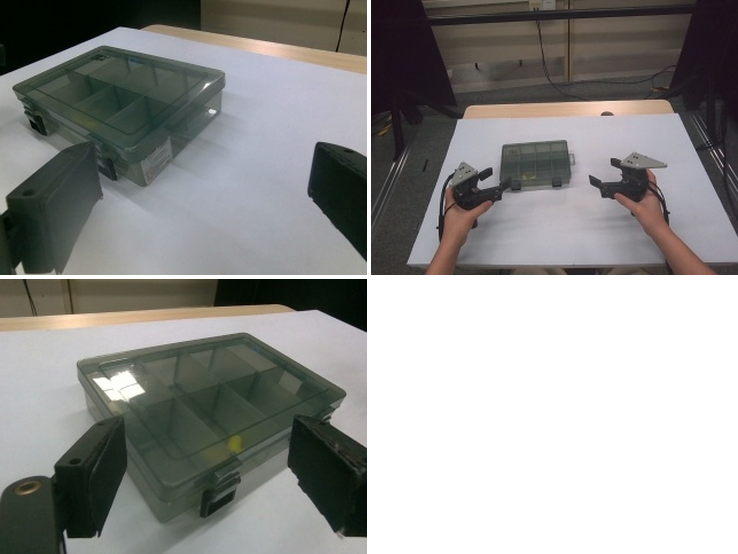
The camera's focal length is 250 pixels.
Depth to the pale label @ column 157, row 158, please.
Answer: 210 mm
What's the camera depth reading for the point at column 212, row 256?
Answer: 159 mm
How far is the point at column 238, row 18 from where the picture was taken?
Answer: 1472 mm
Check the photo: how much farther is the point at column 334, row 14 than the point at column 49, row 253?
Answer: 1108 mm
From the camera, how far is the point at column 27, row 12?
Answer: 718 mm
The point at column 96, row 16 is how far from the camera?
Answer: 894 mm
